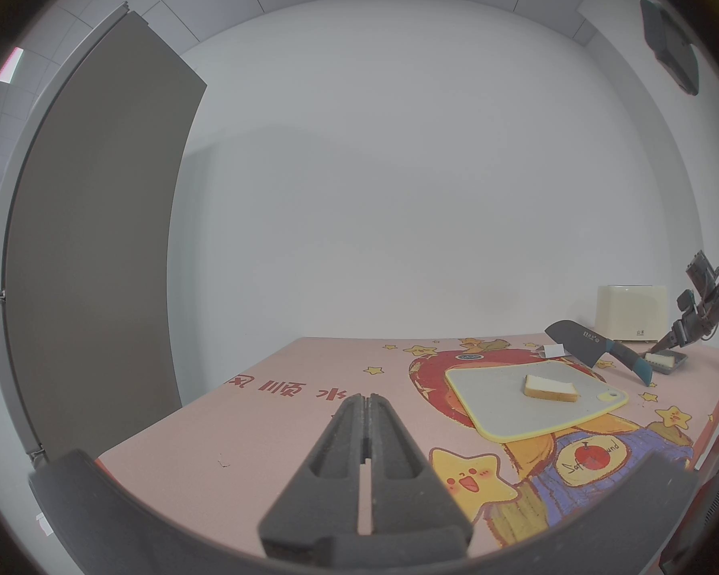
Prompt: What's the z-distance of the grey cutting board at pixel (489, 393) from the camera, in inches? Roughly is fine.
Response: 10 inches.

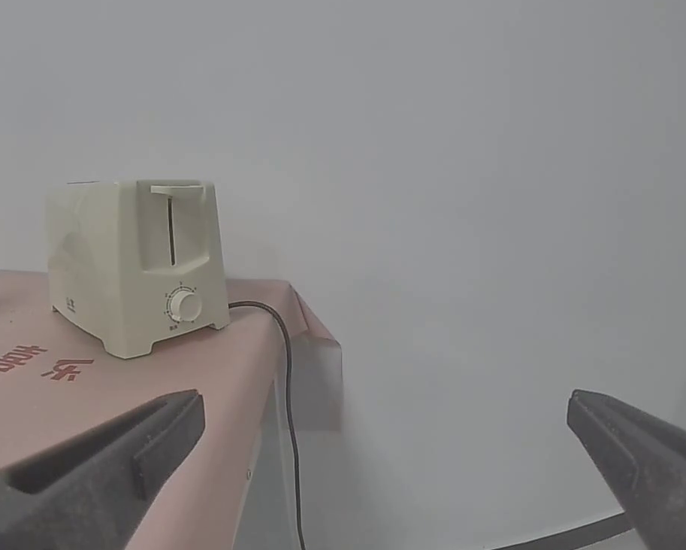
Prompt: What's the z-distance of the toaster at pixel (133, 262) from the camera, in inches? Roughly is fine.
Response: 13 inches.

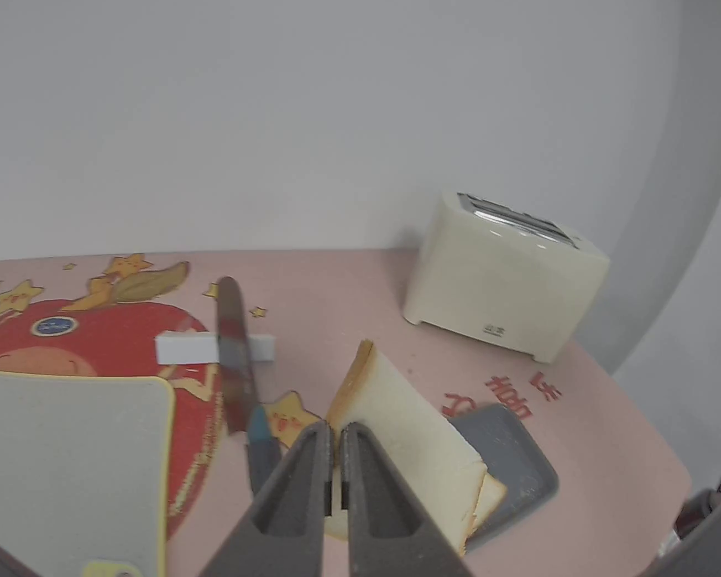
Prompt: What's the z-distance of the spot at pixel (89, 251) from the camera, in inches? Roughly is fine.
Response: 12 inches.

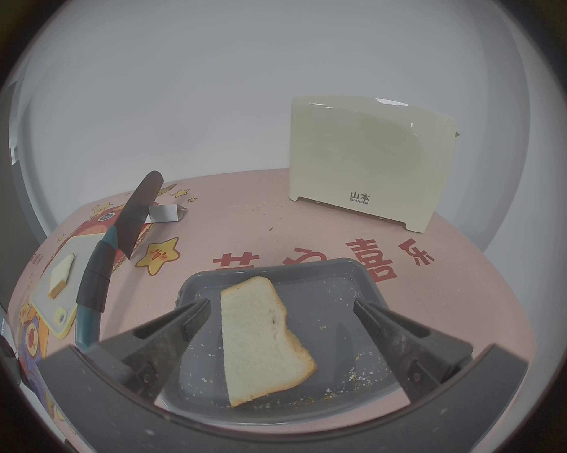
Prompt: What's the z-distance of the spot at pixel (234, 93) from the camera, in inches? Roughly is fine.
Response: 12 inches.

